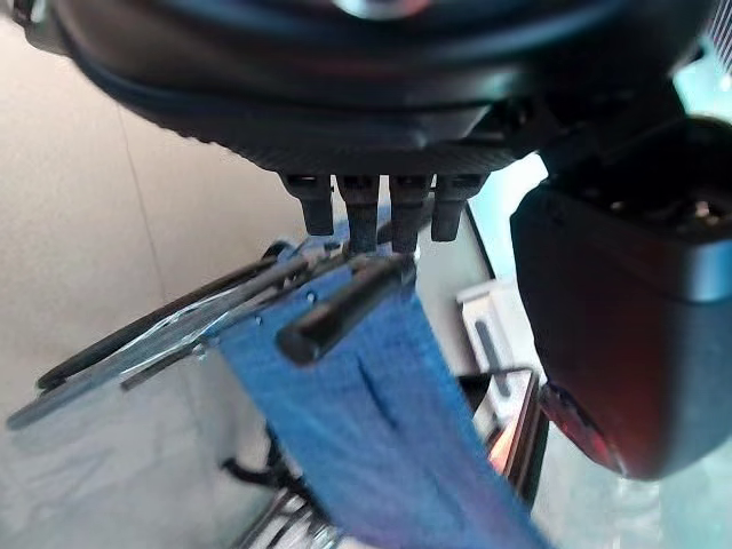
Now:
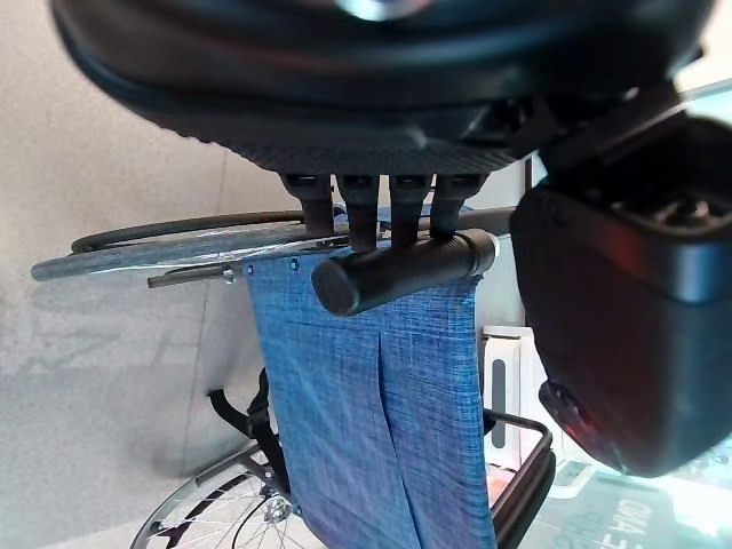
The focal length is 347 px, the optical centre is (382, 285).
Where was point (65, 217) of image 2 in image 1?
[17, 358]
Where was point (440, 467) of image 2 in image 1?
[444, 439]
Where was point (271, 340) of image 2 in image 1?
[263, 393]
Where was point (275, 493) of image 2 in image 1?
[319, 529]
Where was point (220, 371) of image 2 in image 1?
[224, 441]
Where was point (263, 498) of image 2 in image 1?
[311, 537]
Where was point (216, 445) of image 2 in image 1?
[247, 511]
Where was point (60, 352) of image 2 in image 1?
[63, 487]
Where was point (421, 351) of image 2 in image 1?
[393, 354]
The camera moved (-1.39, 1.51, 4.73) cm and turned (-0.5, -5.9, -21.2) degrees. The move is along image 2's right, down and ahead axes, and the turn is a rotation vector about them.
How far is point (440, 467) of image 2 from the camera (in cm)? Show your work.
Same point in image 1: (444, 439)
Lens distortion: small
With the camera's turn undone = (444, 439) rotated by (0.5, 5.9, 21.2) degrees = (420, 456)
Shift in x = 420 - 440 = -20 px
Pixels from centre = 420 - 382 = 38 px
Depth = (focal length * move right - pixels from centre * move ahead) / shift = (347 * (-1.39) - 38 * 4.73) / (-20) = (-482.33 - 179.74) / (-20) = -662.07 / (-20) = 33.1 cm
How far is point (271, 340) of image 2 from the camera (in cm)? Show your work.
Same point in image 1: (263, 393)
Lens distortion: small
With the camera's turn undone = (263, 393) rotated by (0.5, 5.9, 21.2) degrees = (272, 344)
Shift in y = 344 - 340 = 4 px, too small to triangulate
Depth ≈ 52.6 cm
